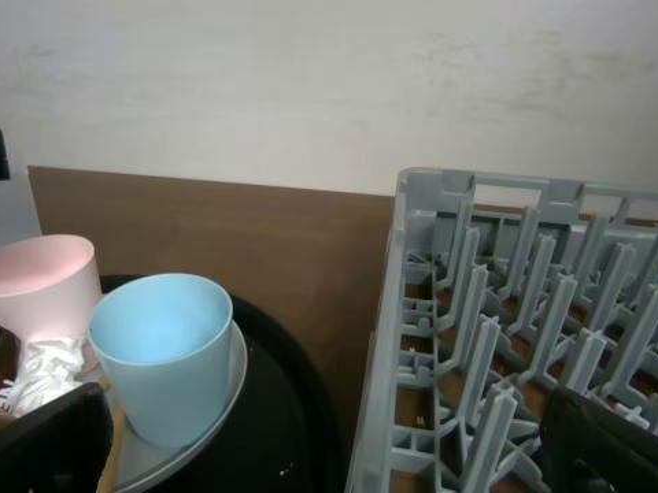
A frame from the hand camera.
Would the small blue cup at x=161, y=323 make it through a 4 centimeters-wide passage? Format: JSON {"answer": false}
The small blue cup at x=161, y=323 — real length? Measure in cm. Round it. Format: JSON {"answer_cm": 10}
